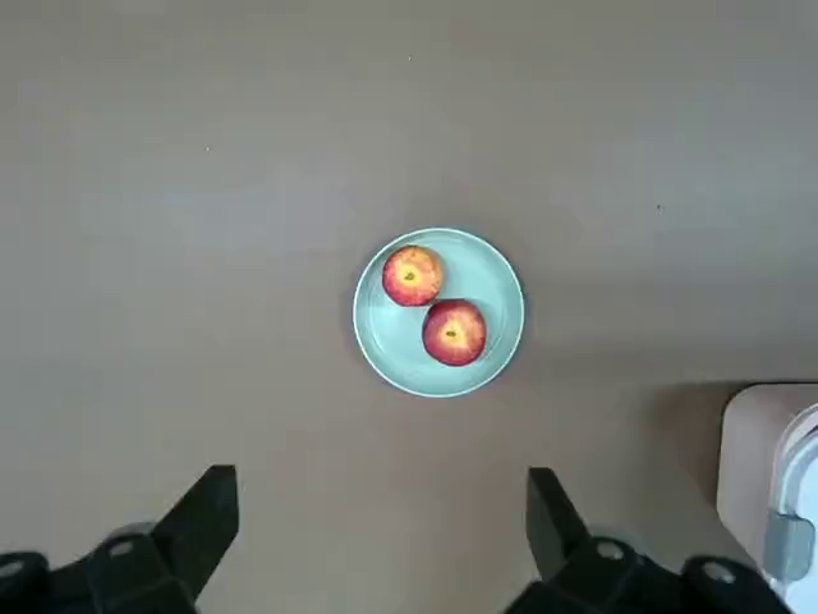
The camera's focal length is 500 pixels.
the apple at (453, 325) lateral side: right
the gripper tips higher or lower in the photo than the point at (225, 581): higher
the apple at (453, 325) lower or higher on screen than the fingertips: higher
